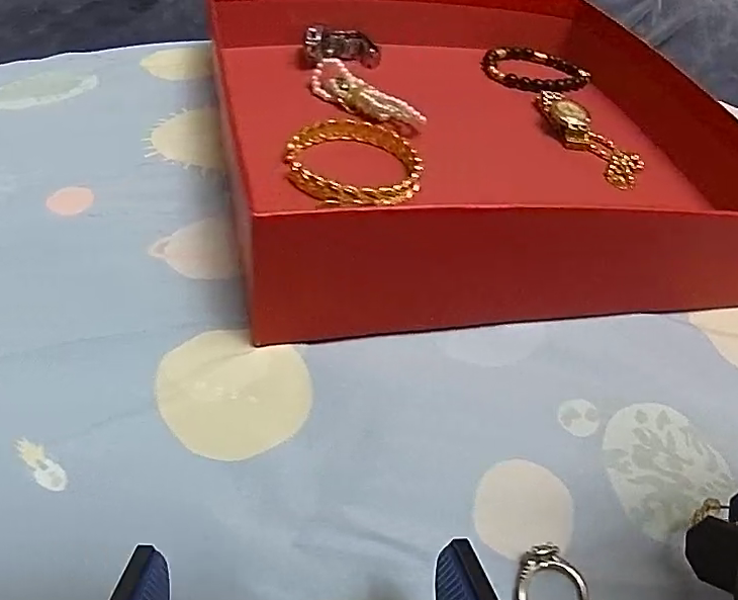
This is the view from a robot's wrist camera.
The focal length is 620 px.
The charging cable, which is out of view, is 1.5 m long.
Please compute the straight-line distance between point (109, 207) and point (626, 357).
~20.0 centimeters
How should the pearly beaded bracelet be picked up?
Grip it gently around several strands at once so the beads aren't pulled or the string snapped.
From the camera, how far is point (730, 424)?
~19.3 centimeters
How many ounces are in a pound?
There are 16 ounces in a pound.
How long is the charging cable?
The charging cable is 1.5 m long.
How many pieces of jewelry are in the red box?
Five pieces
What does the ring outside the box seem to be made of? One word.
Metal
